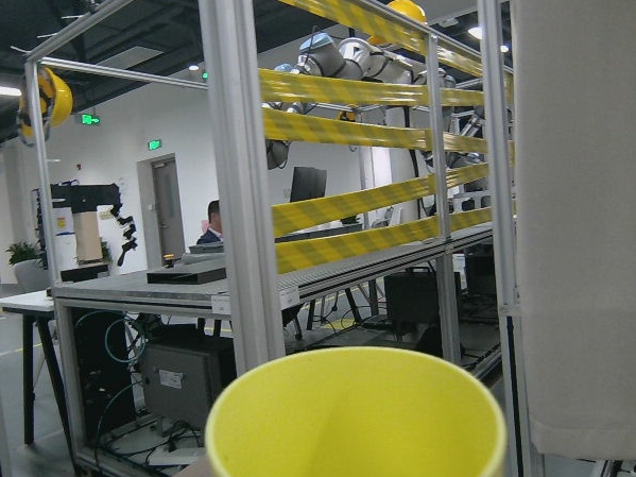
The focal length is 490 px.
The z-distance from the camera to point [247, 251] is 373 millimeters.
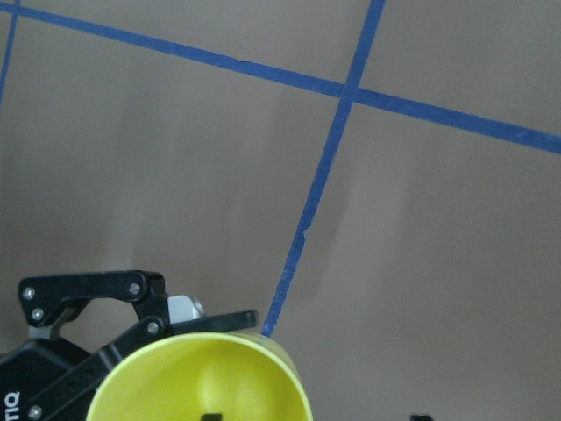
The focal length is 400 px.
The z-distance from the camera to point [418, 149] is 264 millimeters.
